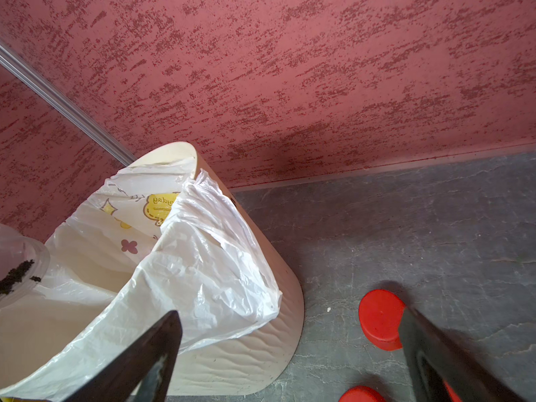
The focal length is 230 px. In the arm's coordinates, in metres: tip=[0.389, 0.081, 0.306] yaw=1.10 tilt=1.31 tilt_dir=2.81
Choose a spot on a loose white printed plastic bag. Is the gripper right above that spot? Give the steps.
Loose white printed plastic bag: at (214, 260)
Spot straight below the gripper: below the picture
Gap right in the picture ≈ -0.083 m
Gap up in the picture ≈ 0.066 m
Picture right, in the arm's axes = (cos(yaw), sin(yaw)) = (cos(1.10), sin(1.10)) = (0.454, 0.891)
Picture up, in the arm's axes = (-sin(yaw), cos(yaw)) = (-0.891, 0.454)
Move = gap right · picture right + gap up · picture up = -0.083 · (0.454, 0.891) + 0.066 · (-0.891, 0.454) = (-0.096, -0.044) m
New position = tip + move = (0.389, 0.081) + (-0.096, -0.044) = (0.293, 0.037) m
Length of the move = √((-0.096)² + (-0.044)²) = 0.106 m
Lined up (within 0.02 m)? 0.106 ≥ 0.02, so no
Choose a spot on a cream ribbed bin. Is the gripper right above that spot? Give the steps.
Cream ribbed bin: at (248, 358)
Spot straight below the gripper: below the picture
Gap right in the picture ≈ -0.148 m
Gap up in the picture ≈ 0.039 m
Picture right, in the arm's axes = (cos(yaw), sin(yaw)) = (cos(1.10), sin(1.10)) = (0.454, 0.891)
Picture up, in the arm's axes = (-sin(yaw), cos(yaw)) = (-0.891, 0.454)
Move = gap right · picture right + gap up · picture up = -0.148 · (0.454, 0.891) + 0.039 · (-0.891, 0.454) = (-0.102, -0.114) m
New position = tip + move = (0.389, 0.081) + (-0.102, -0.114) = (0.287, -0.033) m
Length of the move = √((-0.102)² + (-0.114)²) = 0.153 m
Lined up (within 0.02 m)? 0.153 ≥ 0.02, so no
